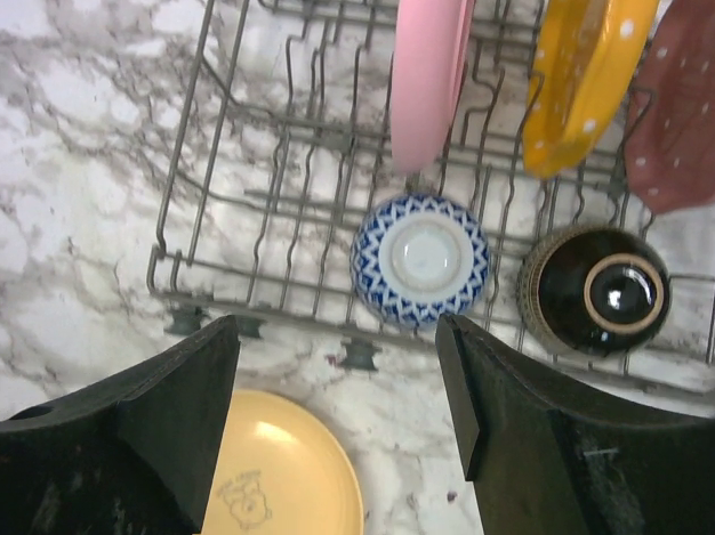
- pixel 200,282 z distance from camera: 40 cm
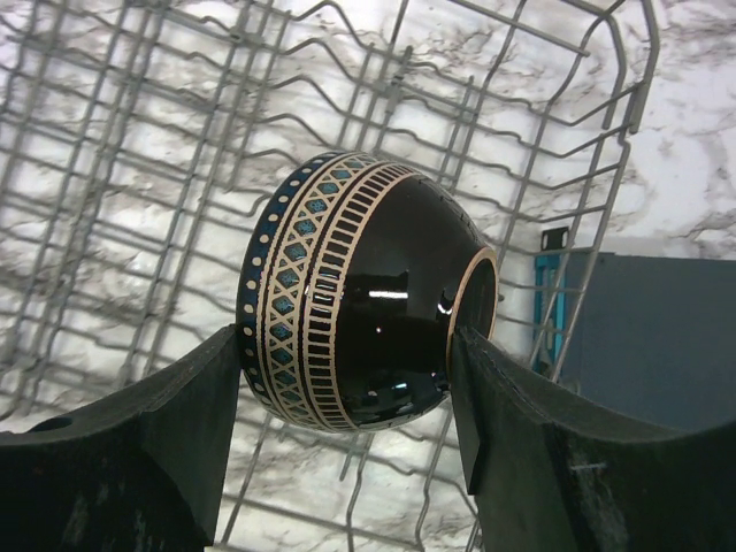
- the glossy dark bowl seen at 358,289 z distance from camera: 12 cm
